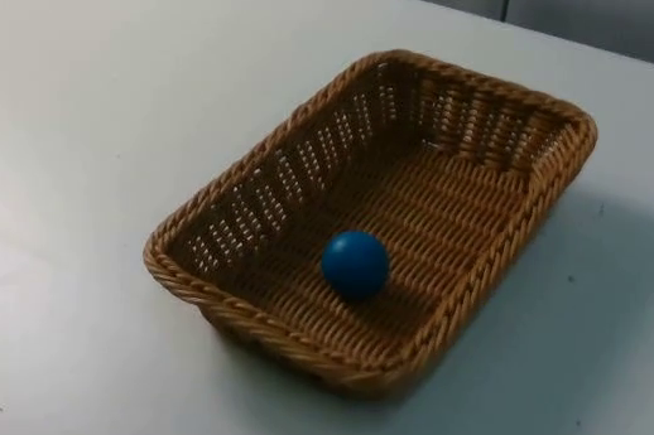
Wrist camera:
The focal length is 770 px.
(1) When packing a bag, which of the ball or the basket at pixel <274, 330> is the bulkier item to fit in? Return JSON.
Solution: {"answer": "the basket"}
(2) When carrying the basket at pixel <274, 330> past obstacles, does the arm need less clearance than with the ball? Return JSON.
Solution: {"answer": "no"}
